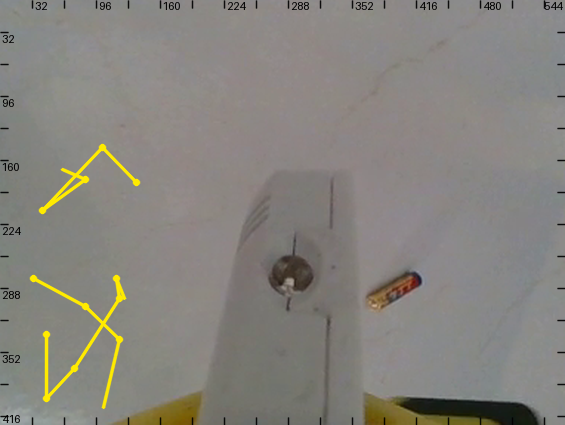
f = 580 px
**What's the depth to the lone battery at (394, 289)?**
35.0 cm

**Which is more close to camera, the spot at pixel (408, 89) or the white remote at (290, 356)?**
the white remote at (290, 356)

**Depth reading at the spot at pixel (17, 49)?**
18.1 cm

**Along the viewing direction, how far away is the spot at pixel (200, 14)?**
22.2 cm

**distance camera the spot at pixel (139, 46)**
20.9 cm

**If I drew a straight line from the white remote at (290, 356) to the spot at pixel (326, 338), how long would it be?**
0.5 cm

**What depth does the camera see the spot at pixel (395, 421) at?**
7.9 cm

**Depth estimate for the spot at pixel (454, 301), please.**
41.7 cm

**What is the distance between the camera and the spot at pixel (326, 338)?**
6.5 cm

